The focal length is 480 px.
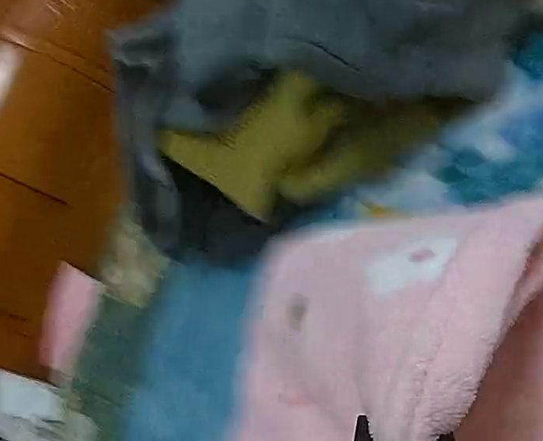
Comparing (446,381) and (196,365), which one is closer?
(446,381)

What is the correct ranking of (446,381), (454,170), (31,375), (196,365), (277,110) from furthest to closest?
(31,375) → (196,365) → (277,110) → (454,170) → (446,381)

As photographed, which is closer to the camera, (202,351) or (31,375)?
(202,351)

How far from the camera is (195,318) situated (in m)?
0.491

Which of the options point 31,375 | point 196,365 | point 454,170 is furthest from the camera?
point 31,375

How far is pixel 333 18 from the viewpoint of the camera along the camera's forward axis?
0.245 m

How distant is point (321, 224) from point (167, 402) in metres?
0.255

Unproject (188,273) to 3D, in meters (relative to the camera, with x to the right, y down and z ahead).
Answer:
(-0.098, 0.059, 0.560)

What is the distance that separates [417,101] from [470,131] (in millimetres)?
44

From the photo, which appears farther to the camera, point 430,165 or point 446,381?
point 430,165

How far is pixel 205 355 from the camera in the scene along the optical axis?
17.21 inches

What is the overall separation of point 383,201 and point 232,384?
0.624 feet

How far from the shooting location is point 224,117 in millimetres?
387

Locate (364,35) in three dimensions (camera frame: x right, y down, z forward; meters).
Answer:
(0.045, -0.102, 0.247)

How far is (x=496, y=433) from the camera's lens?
0.458 feet

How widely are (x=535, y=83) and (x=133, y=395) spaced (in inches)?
21.62

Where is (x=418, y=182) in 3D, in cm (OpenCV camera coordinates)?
(9.1, -2.5, 29.5)

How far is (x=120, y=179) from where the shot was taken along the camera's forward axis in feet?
3.405

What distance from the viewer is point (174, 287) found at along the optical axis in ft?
1.925

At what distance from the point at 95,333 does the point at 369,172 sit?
0.688 metres

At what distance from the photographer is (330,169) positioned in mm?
348

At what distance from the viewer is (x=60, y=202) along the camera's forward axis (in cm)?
98.0

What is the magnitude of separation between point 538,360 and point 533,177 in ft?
0.369
